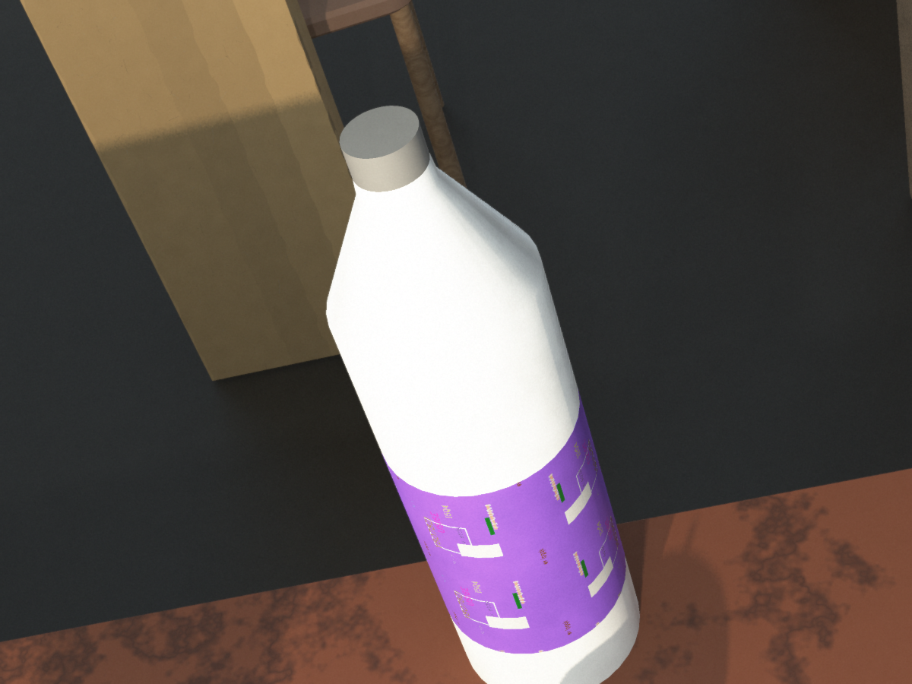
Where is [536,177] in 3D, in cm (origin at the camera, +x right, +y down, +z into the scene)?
(12.1, -24.5, 246.3)

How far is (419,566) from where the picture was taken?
0.857 metres

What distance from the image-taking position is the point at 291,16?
1.911 meters

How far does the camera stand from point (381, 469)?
2125 millimetres

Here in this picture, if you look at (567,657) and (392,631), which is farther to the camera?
(392,631)

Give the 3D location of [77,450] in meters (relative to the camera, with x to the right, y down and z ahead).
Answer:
(-0.524, 0.150, 2.289)

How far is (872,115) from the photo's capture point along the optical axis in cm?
237.7

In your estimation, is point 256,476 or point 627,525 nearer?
point 627,525

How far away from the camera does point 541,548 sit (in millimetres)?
704

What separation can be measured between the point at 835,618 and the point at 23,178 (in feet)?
7.383

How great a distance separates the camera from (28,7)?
1.886 m

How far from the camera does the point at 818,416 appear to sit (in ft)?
6.596

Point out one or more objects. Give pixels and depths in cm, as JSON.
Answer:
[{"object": "bottle", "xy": [478, 414], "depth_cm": 64.3}]

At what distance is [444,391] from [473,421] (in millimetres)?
21

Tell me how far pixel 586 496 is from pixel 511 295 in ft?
0.407

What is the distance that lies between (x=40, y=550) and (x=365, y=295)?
165.7 cm

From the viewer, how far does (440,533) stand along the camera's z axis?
703 millimetres

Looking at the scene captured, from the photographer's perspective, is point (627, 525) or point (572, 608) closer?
point (572, 608)
